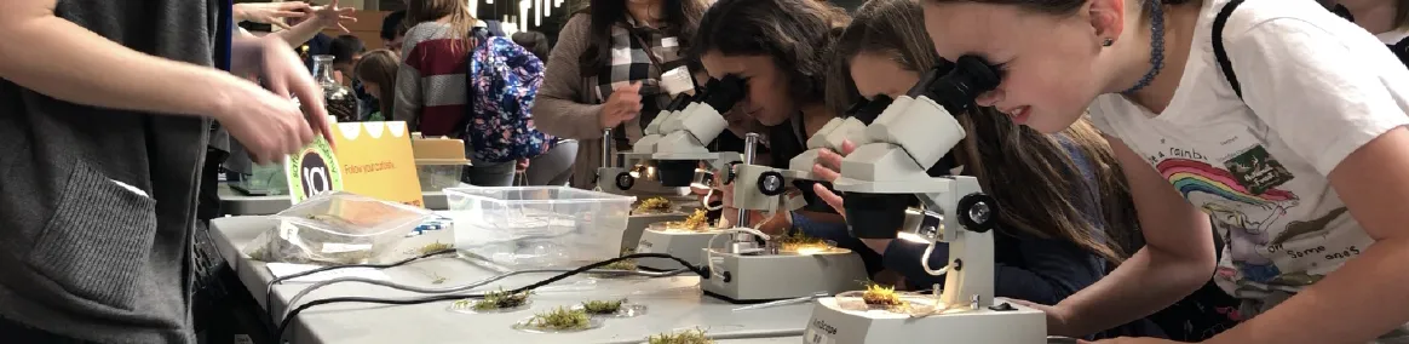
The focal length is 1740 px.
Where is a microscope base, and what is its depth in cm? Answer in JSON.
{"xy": [783, 275], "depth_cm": 239.9}
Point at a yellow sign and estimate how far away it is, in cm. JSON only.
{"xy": [358, 164], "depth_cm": 313.3}
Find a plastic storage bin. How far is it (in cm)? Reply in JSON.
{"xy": [538, 224], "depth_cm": 271.1}
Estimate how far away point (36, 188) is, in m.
1.871
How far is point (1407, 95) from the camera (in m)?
1.775
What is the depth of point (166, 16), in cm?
194.9
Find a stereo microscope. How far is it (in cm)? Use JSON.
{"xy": [688, 168], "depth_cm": 265.9}
